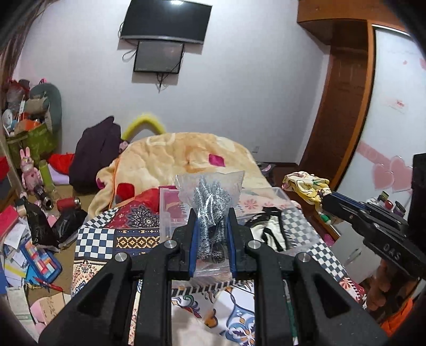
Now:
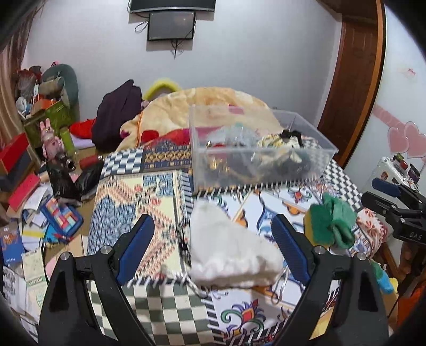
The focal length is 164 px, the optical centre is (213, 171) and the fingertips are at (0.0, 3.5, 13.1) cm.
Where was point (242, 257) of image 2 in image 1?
out of view
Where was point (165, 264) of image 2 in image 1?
out of view
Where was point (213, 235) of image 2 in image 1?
[183, 342]
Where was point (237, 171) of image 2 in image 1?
[208, 268]
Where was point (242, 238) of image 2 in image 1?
[211, 343]
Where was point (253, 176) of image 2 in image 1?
[224, 274]
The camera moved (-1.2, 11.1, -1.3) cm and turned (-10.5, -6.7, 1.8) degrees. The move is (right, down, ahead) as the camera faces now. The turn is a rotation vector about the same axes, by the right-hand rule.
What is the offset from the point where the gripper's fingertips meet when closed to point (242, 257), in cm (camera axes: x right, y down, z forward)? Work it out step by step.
Match in image 1: out of view, so can't triangulate
Depth ≈ 13.4 cm
Right of the camera ≈ 2.6 cm
Down from the camera ≈ 7.9 cm
Offset = (right, down, depth) − fingertips = (2.6, 7.9, 13.4) − (0.0, 3.5, 13.1) = (2.6, 4.4, 0.3) cm
Is that point where the fingertips would close? no
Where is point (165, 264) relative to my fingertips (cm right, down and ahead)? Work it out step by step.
Match in image 1: out of view, so can't triangulate
Depth ≈ 15.7 cm
Right of the camera ≈ -5.3 cm
Down from the camera ≈ 10.3 cm
Offset = (right, down, depth) − fingertips = (-5.3, 10.3, 15.7) − (0.0, 3.5, 13.1) = (-5.3, 6.8, 2.6) cm
Is that point where the fingertips would close? no
